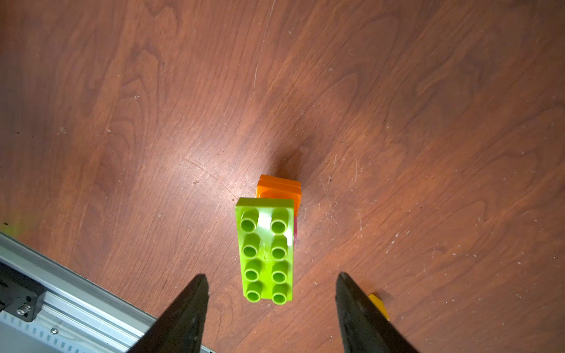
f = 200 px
Operator: Where is the lime-green brick at (263, 216) vertically relative to where my hand is pointing, in the wrist camera image? No need to be exact.
Robot: 13 mm up
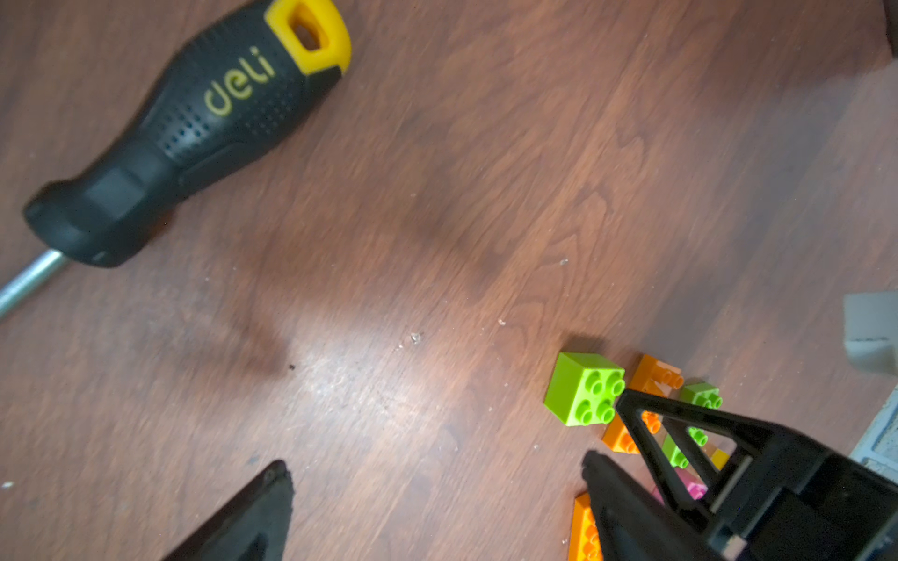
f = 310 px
Operator: Where is the screwdriver at (238, 88) vertically relative to where my hand is pointing, in the wrist camera image?
1) 94 mm up
2) 94 mm down
Robot: 1) 94 mm up
